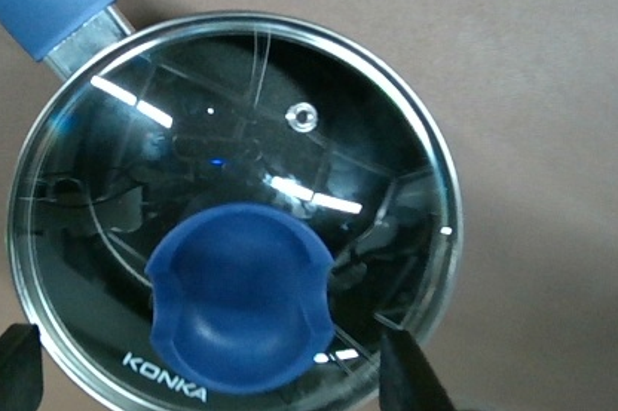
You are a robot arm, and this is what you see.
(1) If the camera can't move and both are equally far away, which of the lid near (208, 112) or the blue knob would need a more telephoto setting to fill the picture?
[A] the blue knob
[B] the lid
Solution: A
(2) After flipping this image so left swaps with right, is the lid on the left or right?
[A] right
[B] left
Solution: A
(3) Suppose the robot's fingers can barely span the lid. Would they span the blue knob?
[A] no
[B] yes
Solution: B
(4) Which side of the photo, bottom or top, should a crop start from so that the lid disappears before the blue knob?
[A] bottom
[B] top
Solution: B
